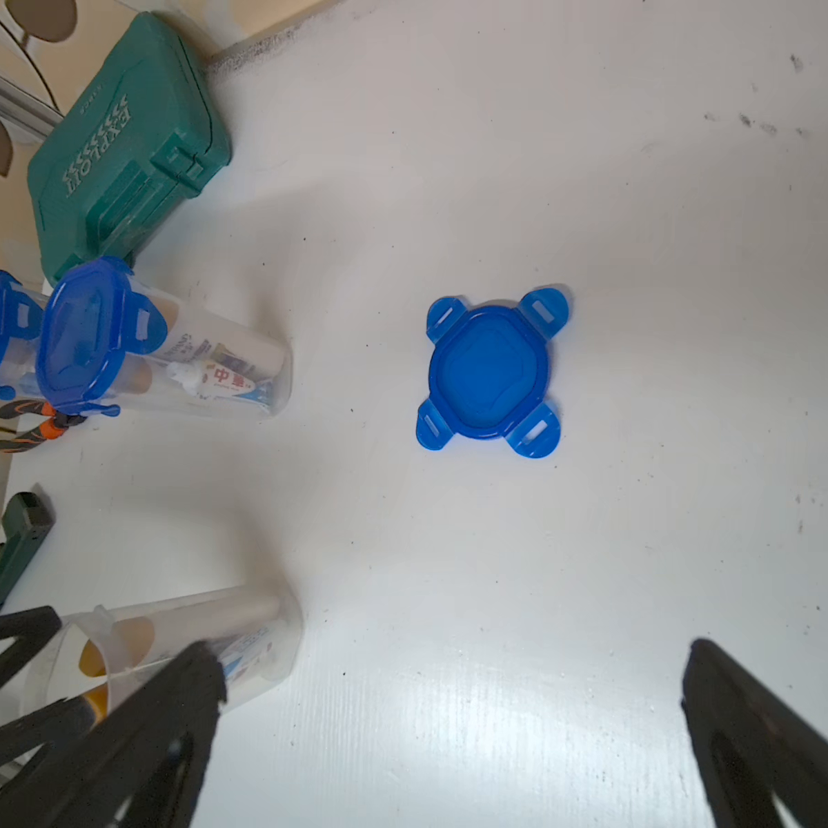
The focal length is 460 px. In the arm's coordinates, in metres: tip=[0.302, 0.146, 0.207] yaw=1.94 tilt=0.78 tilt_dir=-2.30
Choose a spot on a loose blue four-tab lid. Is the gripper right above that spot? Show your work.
Loose blue four-tab lid: at (490, 373)
Spot straight below the gripper: (588, 569)
Offset right in the image ≈ -0.055 m
Offset up in the image ≈ 0.115 m
Image right, in the arm's axes = (cos(yaw), sin(yaw)) = (cos(1.94), sin(1.94)) = (-0.361, 0.933)
Image up, in the arm's axes = (-sin(yaw), cos(yaw)) = (-0.933, -0.361)
Move = offset right · image right + offset up · image up = -0.055 · (-0.361, 0.933) + 0.115 · (-0.933, -0.361) = (-0.087, -0.093) m
Goal = tip + move = (0.302, 0.146) + (-0.087, -0.093) = (0.215, 0.053) m
Distance to move = √((-0.087)² + (-0.093)²) = 0.127 m
Lined up (within 0.02 m)? 0.127 ≥ 0.02, so no
